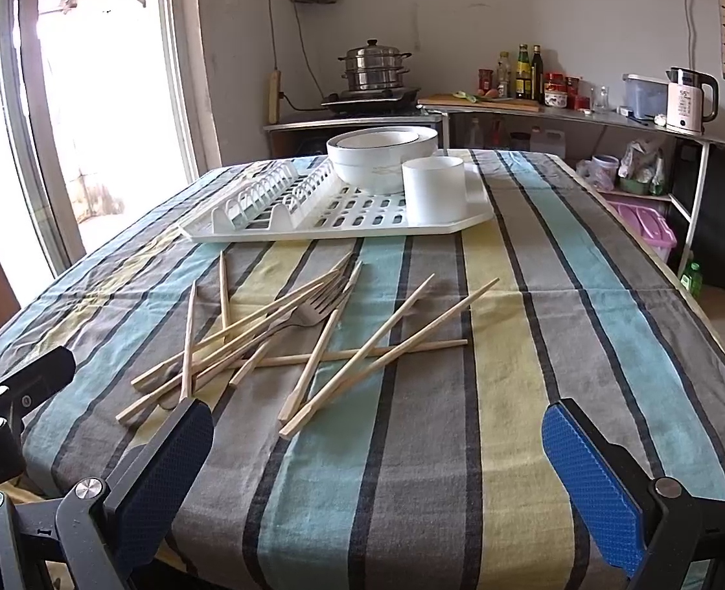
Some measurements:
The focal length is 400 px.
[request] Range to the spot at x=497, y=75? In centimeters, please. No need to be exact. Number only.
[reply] 149
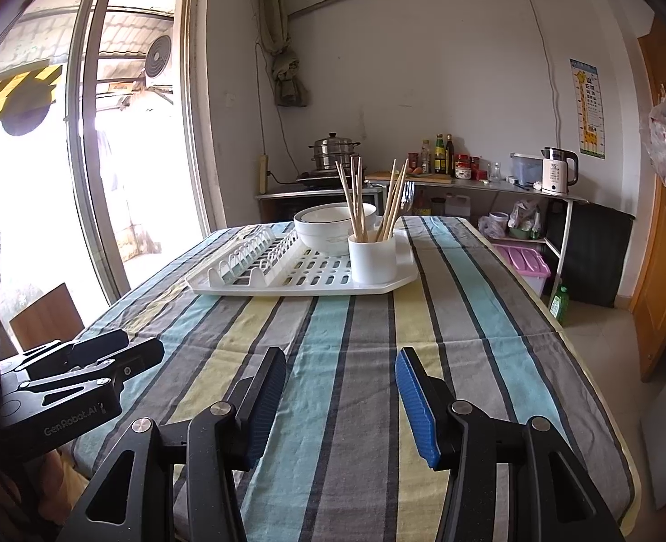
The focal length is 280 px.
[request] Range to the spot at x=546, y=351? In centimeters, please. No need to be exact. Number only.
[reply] 23
